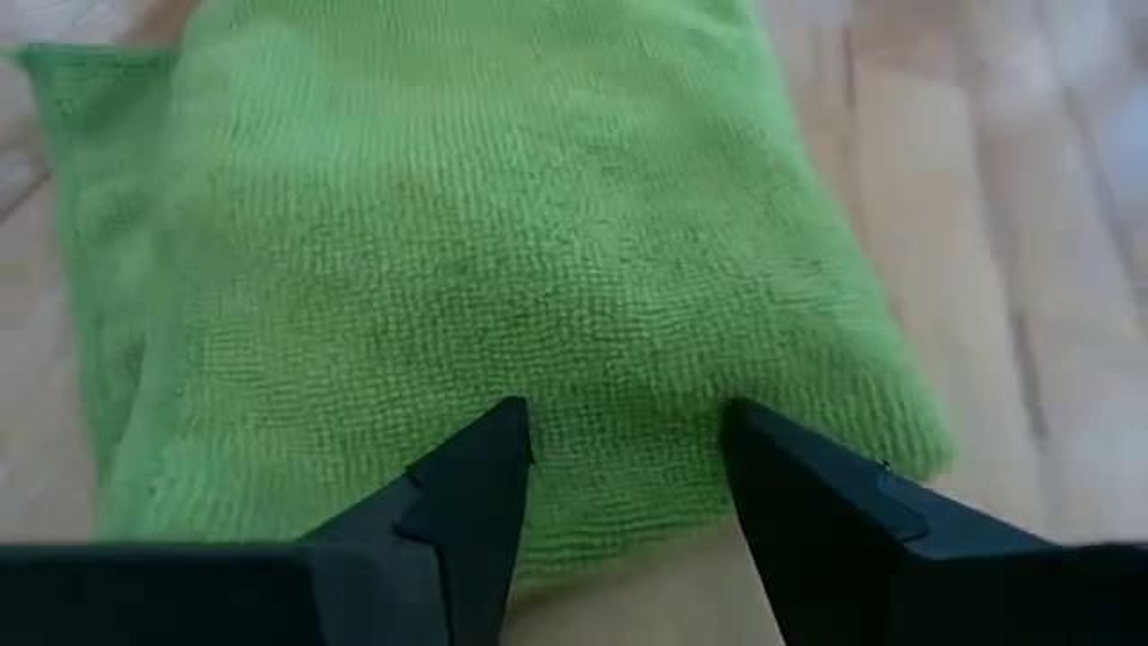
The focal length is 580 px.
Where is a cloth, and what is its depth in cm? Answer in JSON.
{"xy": [427, 207], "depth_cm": 11.8}
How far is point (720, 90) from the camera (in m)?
0.14
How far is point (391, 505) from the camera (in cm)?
6.5
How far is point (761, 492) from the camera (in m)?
0.09
